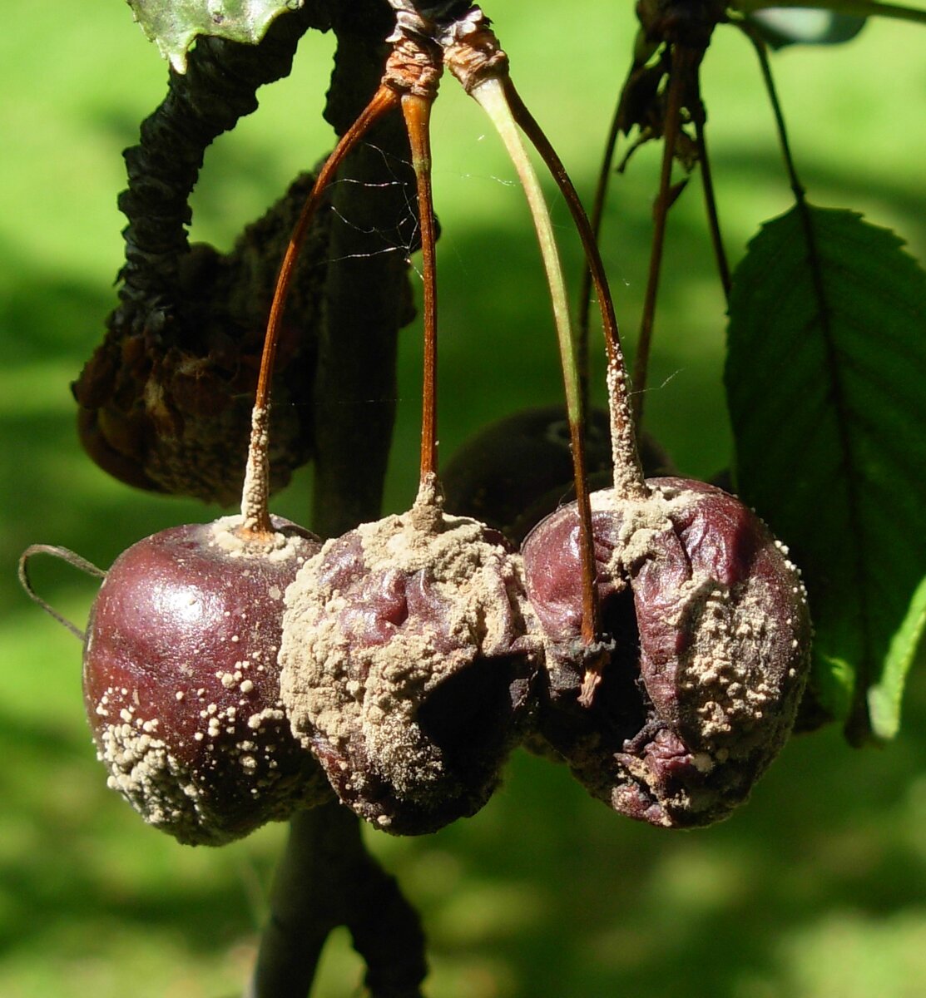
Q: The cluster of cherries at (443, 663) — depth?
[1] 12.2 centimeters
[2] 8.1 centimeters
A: [1]
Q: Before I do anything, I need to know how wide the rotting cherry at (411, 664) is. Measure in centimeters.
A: 1.7 centimeters.
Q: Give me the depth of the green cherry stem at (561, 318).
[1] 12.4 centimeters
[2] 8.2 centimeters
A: [1]
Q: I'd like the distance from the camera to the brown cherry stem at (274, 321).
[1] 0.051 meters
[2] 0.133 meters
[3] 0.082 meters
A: [2]
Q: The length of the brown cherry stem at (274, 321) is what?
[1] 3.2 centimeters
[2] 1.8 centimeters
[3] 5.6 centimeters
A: [1]
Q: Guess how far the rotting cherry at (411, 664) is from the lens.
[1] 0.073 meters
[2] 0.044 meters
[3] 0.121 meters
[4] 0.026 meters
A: [3]
